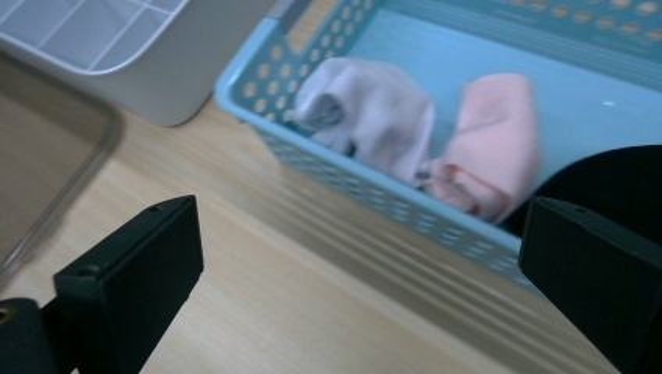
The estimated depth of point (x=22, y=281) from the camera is 25.7 centimetres.
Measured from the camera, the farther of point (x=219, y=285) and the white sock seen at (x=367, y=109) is point (x=219, y=285).
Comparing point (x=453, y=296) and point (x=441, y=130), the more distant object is point (x=441, y=130).
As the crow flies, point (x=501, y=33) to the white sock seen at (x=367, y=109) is 16.3 centimetres.
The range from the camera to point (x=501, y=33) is 26.6 centimetres.
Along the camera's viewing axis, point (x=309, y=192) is 24.7 centimetres out.
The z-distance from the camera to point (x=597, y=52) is 24.8 centimetres.
